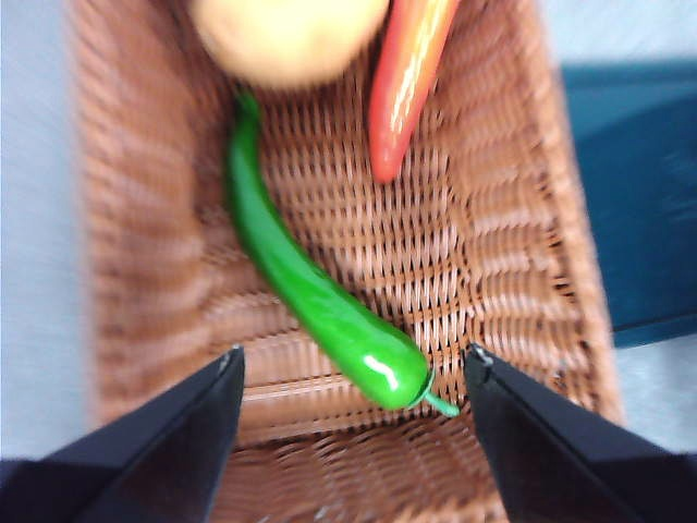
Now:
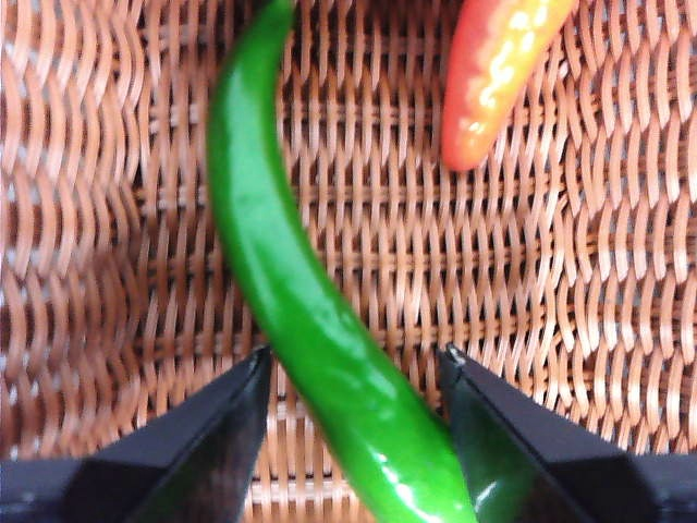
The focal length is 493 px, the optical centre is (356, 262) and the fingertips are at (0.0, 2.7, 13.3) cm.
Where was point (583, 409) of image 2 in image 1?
[480, 316]
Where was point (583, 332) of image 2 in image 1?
[473, 270]
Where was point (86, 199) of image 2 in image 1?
[169, 222]
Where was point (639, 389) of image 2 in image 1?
[506, 297]
